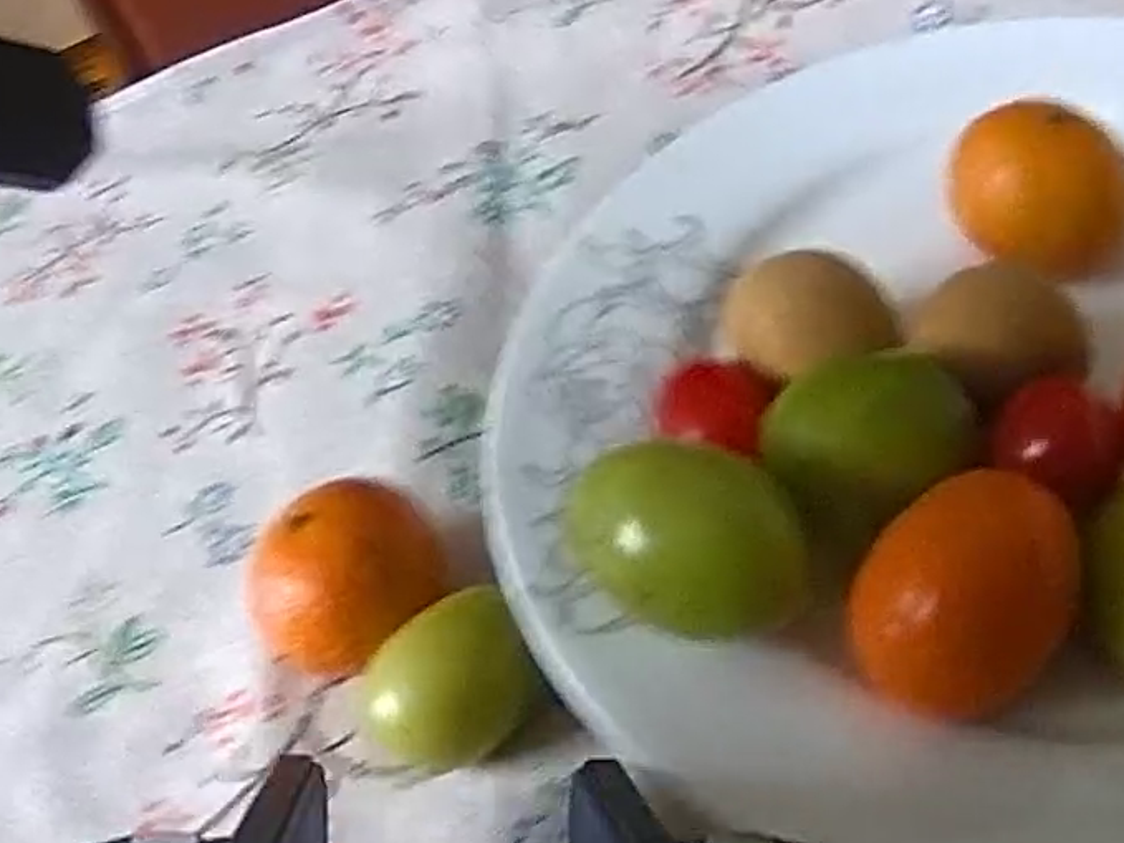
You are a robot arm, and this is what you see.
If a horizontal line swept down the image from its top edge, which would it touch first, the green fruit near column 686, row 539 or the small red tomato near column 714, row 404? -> the small red tomato
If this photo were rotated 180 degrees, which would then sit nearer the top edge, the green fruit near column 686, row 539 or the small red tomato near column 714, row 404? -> the green fruit
